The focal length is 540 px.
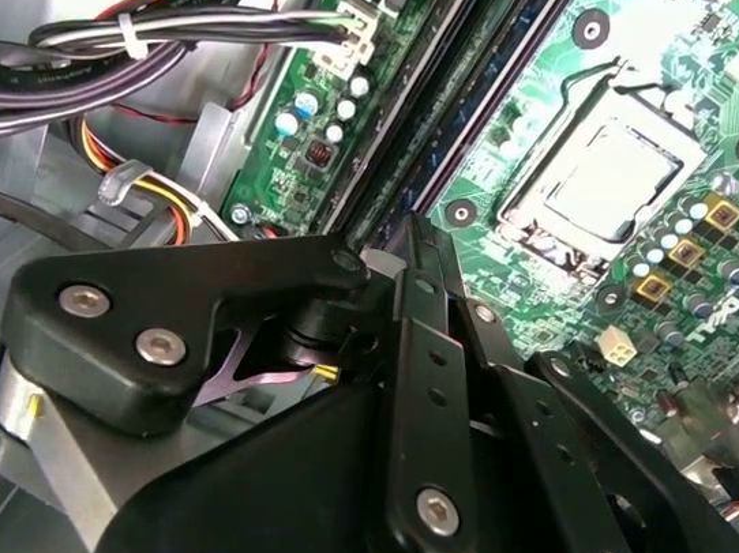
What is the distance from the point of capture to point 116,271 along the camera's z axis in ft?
0.27

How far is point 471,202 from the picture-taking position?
0.675 ft

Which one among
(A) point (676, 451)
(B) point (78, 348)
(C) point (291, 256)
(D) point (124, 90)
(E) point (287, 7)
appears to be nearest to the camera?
(B) point (78, 348)

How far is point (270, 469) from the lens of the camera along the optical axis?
0.216 feet

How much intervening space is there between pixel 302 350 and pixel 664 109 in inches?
5.99

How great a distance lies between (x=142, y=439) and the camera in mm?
71

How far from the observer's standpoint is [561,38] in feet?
0.57

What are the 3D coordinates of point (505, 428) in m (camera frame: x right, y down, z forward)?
(0.023, 0.026, 0.090)

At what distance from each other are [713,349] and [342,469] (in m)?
0.23

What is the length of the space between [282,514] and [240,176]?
0.538ft

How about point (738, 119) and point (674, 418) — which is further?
point (674, 418)

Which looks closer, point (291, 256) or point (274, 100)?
point (291, 256)

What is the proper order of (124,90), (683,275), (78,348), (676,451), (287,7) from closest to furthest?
1. (78,348)
2. (124,90)
3. (287,7)
4. (683,275)
5. (676,451)

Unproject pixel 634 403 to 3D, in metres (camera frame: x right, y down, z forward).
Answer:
(0.127, 0.061, 0.254)

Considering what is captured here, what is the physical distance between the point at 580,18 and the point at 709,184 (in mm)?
81

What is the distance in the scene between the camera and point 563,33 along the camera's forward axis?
174mm

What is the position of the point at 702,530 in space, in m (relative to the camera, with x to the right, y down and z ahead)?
(0.053, 0.041, 0.084)

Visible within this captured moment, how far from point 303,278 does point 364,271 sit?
1.8 centimetres

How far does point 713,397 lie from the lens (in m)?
0.23

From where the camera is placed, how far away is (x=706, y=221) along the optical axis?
203 millimetres

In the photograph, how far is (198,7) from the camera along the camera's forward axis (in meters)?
0.13

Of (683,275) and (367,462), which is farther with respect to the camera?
(683,275)

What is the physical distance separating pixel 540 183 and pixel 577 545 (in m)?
0.15
